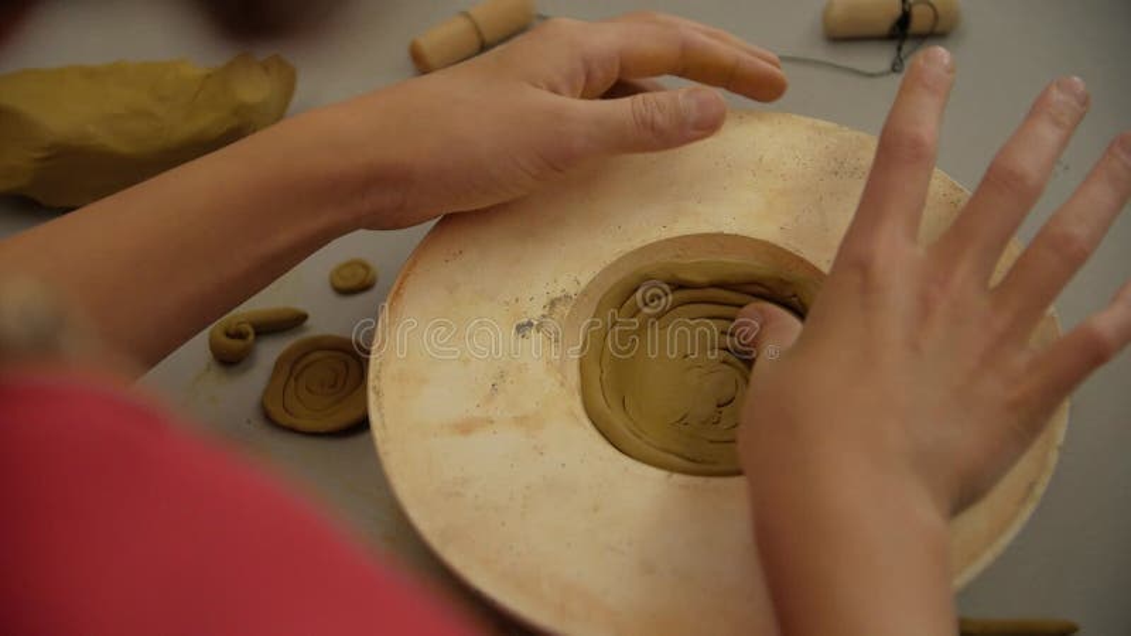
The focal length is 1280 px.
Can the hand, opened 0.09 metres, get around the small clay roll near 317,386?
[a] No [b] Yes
[b]
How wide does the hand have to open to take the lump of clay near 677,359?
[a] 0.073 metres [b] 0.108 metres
[a]
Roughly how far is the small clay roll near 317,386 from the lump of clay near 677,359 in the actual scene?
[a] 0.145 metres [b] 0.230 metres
[a]
